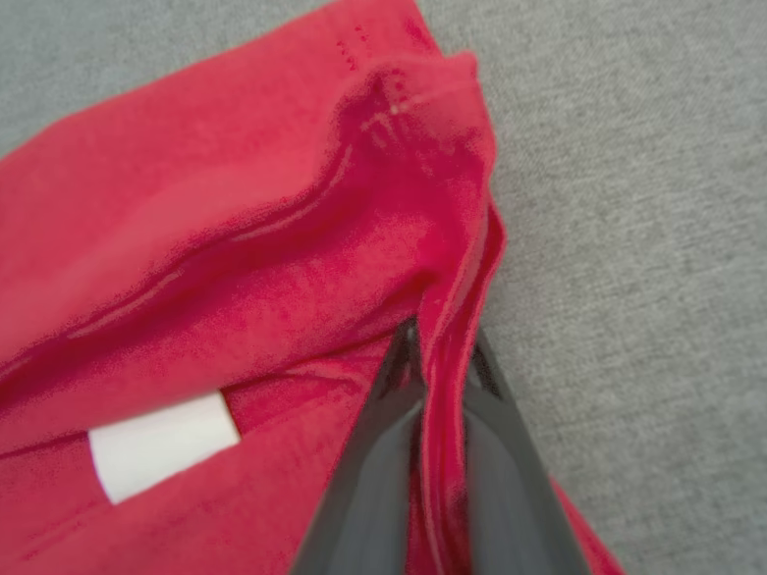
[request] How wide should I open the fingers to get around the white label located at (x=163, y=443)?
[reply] roughly 1.3 cm
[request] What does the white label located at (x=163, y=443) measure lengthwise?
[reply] That's around 2.9 cm.
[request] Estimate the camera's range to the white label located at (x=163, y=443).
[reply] I'd estimate 9.2 cm.
